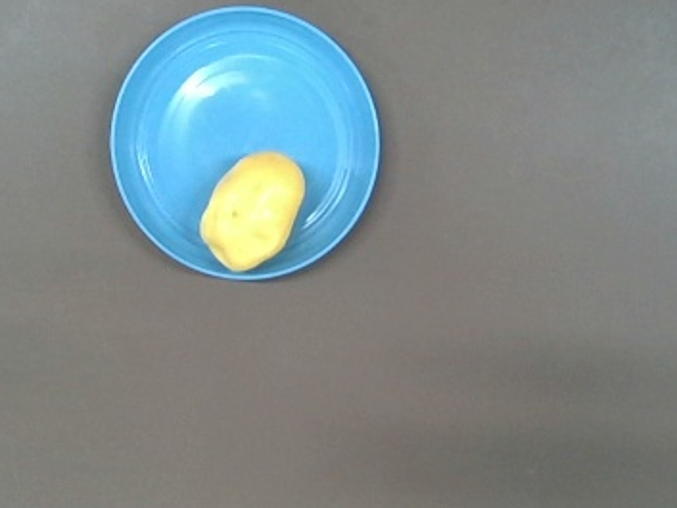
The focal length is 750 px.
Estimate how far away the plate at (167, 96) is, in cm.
55.8
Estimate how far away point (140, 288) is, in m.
0.598
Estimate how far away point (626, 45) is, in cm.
56.1
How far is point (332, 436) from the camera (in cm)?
62.2
